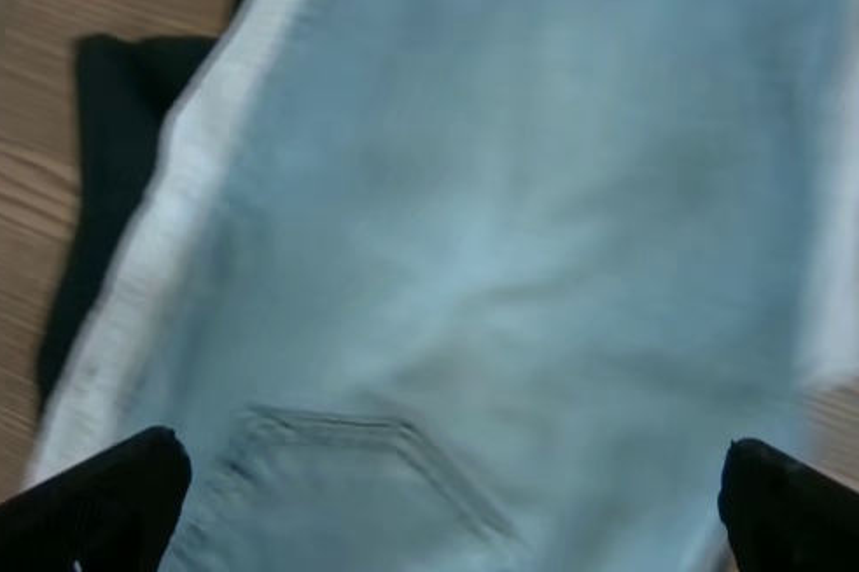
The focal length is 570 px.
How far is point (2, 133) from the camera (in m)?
0.294
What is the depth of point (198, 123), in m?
0.236
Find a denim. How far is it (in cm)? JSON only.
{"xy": [474, 338], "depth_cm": 23.5}
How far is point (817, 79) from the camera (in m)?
0.267
